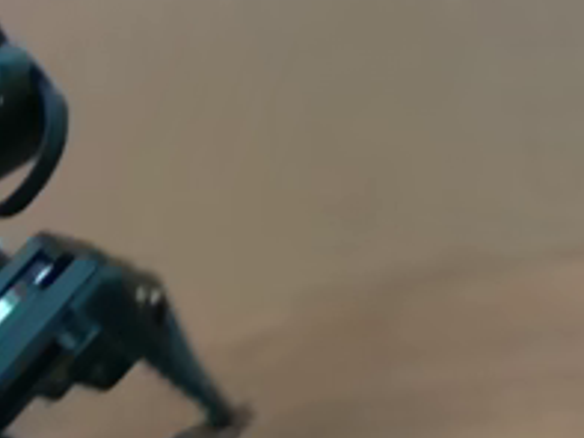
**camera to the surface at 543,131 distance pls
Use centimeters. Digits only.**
64.2

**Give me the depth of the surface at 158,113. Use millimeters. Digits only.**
825

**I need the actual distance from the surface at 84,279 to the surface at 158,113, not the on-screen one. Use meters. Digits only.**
0.450

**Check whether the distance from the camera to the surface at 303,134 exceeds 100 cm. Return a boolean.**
false

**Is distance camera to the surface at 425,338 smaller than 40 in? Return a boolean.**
true

